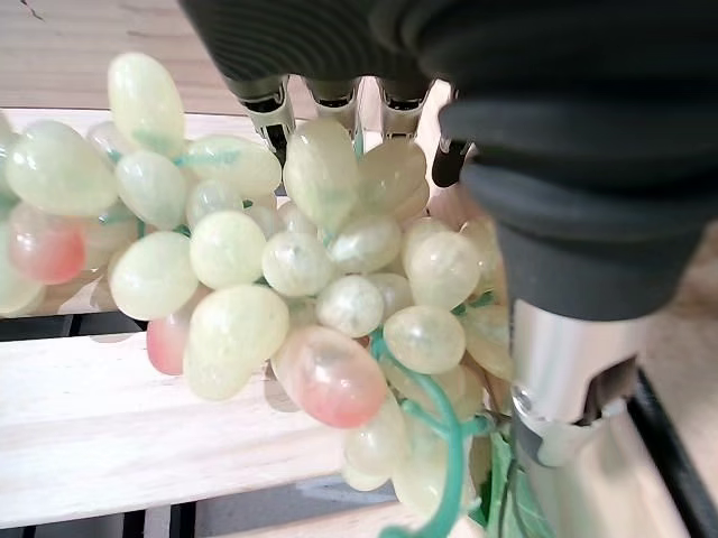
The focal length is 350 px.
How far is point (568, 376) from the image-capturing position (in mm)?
69

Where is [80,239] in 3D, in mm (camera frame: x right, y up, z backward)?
(-91, 16, -113)

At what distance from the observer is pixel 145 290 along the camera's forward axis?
0.347 ft

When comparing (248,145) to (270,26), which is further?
(248,145)

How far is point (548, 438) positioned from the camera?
8.1cm

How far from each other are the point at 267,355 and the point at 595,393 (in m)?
0.082

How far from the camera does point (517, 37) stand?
42 millimetres

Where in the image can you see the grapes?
(324, 291)

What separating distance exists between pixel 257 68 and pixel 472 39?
0.167ft

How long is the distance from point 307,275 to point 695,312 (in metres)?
0.094

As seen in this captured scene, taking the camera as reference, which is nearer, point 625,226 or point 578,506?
point 625,226

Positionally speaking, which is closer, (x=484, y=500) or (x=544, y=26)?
(x=544, y=26)

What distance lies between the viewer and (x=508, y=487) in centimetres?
10.5

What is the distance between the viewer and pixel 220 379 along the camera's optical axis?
0.102 m

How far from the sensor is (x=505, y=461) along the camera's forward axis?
0.107 m

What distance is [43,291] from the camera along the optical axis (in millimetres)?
127

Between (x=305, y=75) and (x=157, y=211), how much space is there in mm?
67

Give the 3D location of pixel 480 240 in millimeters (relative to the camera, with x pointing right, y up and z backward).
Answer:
(38, 16, -115)
